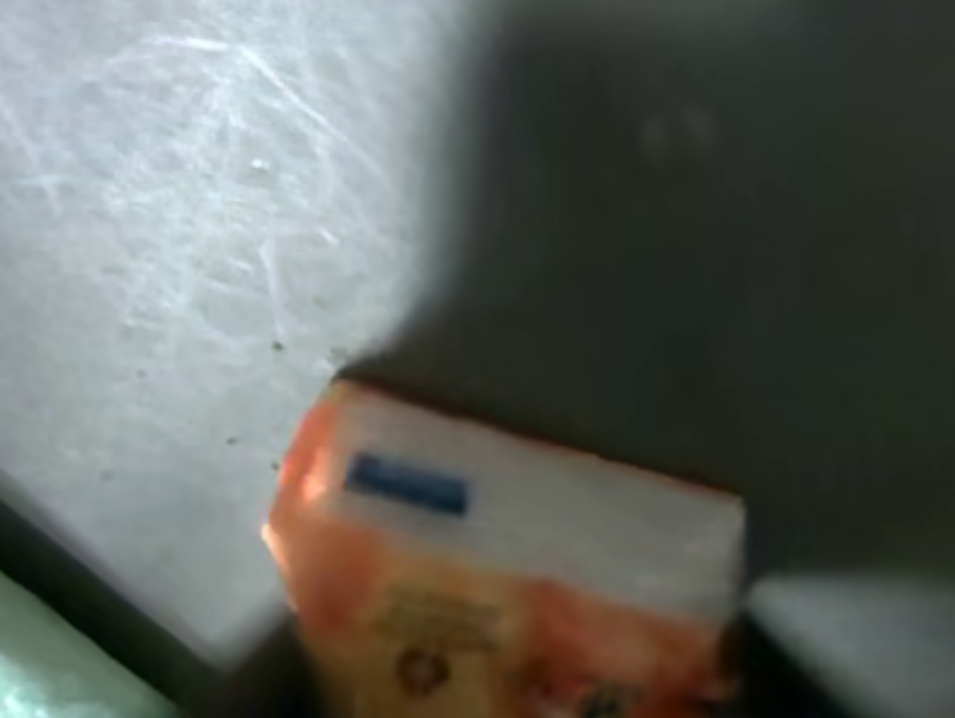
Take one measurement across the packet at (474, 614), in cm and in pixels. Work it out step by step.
Real size ~ 4.3 cm
Edges: (277, 556), (728, 689)
Apparent size = sqrt((728 - 277)**2 + (689 - 556)**2) = 470 px
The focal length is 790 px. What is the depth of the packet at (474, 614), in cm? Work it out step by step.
Depth = focal length * real size / apparent size = 790 * 4.3 / 470 = 7.2 cm
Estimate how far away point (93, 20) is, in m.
0.070
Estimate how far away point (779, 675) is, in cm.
6.9
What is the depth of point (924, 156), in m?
0.072
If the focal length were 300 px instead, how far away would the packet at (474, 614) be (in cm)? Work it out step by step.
Depth = focal length * real size / apparent size = 300 * 4.3 / 470 = 2.7 cm
